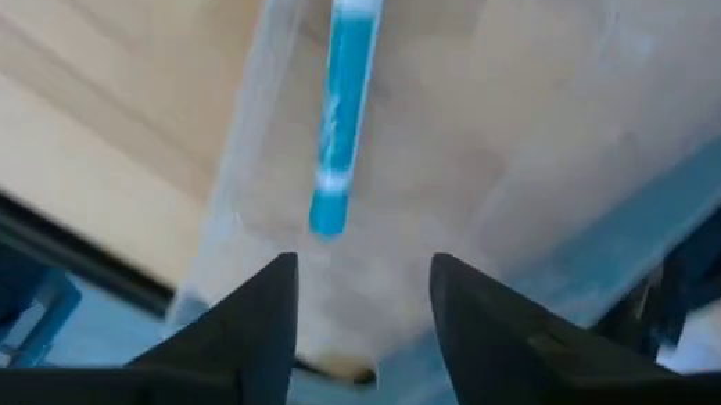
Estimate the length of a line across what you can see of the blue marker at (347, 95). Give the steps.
Real span ≈ 1.7 cm
Edge pixels: (324, 93), (366, 97)
Span in pixels = √((366 − 324)² + (97 − 93)²) = 42 px
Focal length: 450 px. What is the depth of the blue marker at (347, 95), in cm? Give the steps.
Depth = focal length × real span ÷ span in pixels = 450 × 1.7 ÷ 42 = 18.2 cm
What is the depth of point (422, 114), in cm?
20.0
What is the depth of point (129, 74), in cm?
19.8
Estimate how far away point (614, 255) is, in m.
0.23
